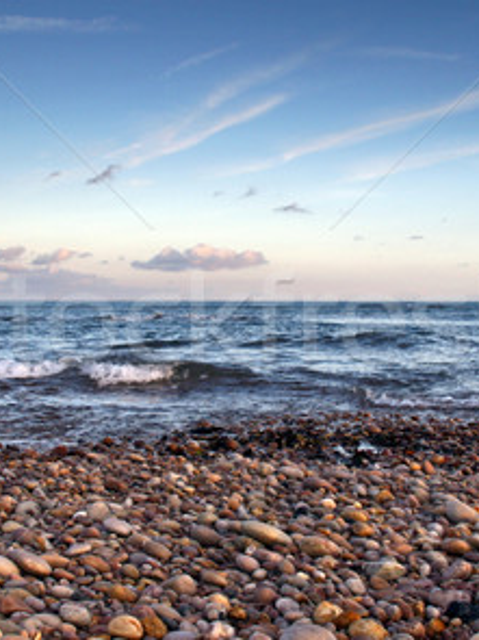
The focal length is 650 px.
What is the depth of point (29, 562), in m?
3.650
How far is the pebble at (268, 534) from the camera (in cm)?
418.0
